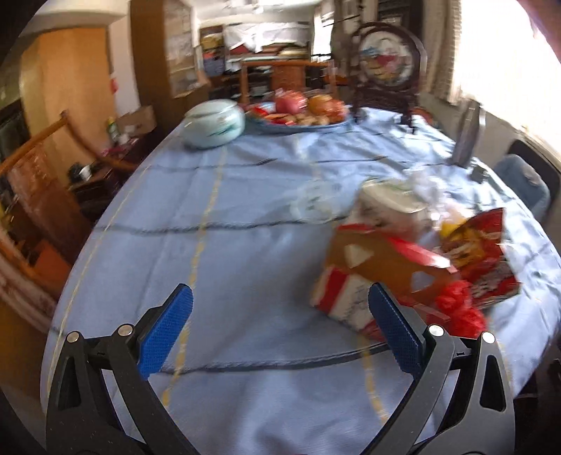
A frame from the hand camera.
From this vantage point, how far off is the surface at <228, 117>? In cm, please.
40.0 cm
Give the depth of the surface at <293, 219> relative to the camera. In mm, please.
262 mm
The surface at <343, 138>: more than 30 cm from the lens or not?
Yes
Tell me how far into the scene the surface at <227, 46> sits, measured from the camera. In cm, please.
347.9 cm
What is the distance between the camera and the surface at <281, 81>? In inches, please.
42.4 in
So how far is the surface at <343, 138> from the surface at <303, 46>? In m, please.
5.033 m
